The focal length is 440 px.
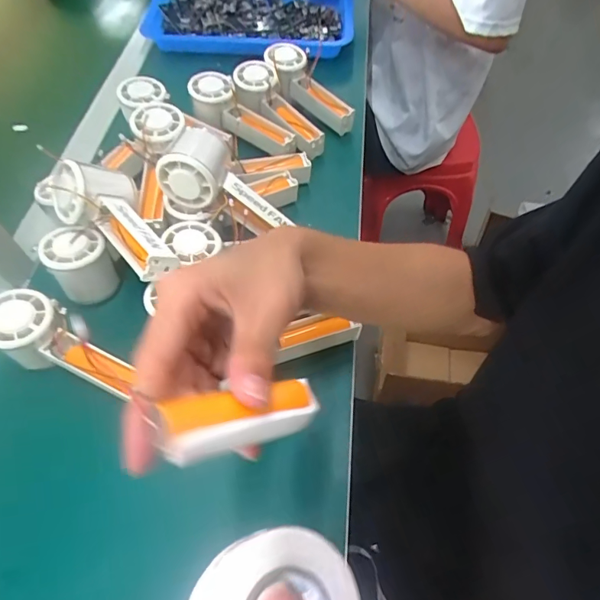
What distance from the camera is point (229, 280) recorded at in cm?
22.1

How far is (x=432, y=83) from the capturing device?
83.6 centimetres

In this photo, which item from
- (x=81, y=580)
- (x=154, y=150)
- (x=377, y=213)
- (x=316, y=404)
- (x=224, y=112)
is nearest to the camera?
(x=316, y=404)

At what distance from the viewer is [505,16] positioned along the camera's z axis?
0.656 metres

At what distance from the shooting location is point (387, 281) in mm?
346

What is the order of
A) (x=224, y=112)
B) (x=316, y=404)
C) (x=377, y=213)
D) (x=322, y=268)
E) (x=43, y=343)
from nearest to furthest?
(x=316, y=404), (x=322, y=268), (x=43, y=343), (x=224, y=112), (x=377, y=213)

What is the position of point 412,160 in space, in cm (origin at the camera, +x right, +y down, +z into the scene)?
(23.8, -29.0, 92.4)

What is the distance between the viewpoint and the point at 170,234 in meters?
0.440

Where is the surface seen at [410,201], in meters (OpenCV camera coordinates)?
(0.373, -0.328, 1.468)

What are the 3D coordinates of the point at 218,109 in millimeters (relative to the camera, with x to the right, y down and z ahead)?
(-101, -241, 584)

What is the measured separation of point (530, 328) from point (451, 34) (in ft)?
2.280

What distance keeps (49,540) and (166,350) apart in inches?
10.36

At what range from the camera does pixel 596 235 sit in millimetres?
264

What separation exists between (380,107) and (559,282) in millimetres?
723

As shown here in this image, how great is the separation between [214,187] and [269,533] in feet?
1.101

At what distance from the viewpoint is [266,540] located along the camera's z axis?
0.170m

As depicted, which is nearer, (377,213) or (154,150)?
(154,150)

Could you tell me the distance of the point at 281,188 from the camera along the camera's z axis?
520mm

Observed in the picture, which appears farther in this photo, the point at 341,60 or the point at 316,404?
the point at 341,60

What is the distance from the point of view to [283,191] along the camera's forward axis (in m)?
0.521

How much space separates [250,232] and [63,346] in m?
0.208

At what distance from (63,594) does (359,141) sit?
23.69 inches

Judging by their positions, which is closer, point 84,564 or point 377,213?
point 84,564
